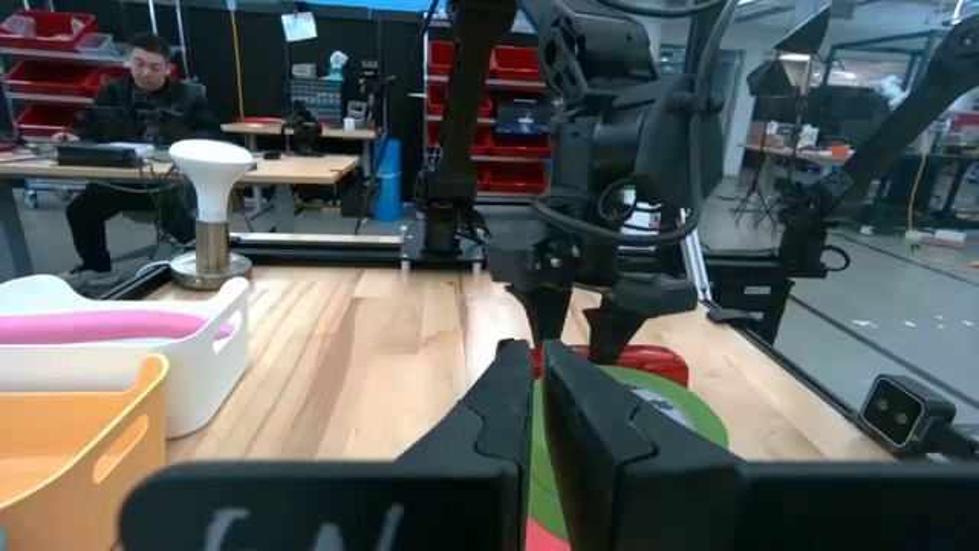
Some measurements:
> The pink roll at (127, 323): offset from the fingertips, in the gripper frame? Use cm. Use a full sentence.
It's 31.5 centimeters to the left, 11.8 centimeters down and 27.2 centimeters forward in the gripper's frame.
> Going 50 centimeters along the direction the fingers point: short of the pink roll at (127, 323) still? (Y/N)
N
